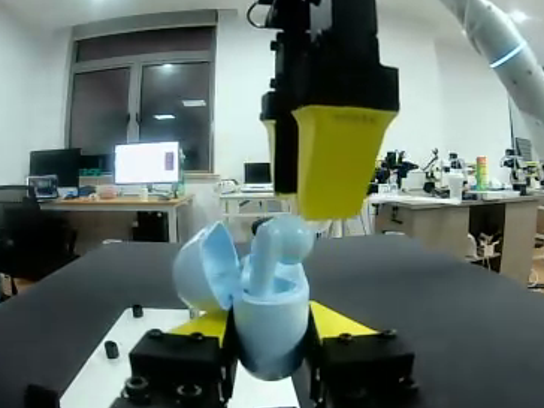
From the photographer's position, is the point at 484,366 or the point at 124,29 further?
the point at 124,29

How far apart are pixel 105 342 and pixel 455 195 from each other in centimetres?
162.5

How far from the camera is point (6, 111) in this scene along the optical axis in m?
1.914

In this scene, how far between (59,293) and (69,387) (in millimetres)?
221

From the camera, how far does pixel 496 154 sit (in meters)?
2.729

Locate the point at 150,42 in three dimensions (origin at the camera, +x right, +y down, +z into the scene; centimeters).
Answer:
(-123.4, -161.5, 270.3)

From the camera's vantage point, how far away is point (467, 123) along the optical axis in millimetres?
2706

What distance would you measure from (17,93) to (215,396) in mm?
3202

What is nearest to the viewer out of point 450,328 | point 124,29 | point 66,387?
point 66,387

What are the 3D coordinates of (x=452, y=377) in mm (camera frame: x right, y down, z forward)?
(133, 131, 179)

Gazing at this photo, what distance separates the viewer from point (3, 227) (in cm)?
135.3

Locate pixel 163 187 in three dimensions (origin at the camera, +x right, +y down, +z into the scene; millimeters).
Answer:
(-796, -115, 2218)

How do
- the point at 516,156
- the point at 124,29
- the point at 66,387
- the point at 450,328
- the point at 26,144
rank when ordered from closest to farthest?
the point at 66,387, the point at 450,328, the point at 516,156, the point at 26,144, the point at 124,29

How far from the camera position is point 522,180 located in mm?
1382

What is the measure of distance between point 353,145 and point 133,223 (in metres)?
2.309

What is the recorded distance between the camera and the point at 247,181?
2362mm

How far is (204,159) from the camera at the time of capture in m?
2.811

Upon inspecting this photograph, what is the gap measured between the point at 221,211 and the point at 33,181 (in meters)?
1.555

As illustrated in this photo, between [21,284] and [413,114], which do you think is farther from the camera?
[413,114]

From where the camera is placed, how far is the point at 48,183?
193.0cm

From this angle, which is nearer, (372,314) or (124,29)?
(372,314)

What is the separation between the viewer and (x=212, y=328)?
0.282 feet

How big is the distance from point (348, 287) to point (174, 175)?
6.271ft
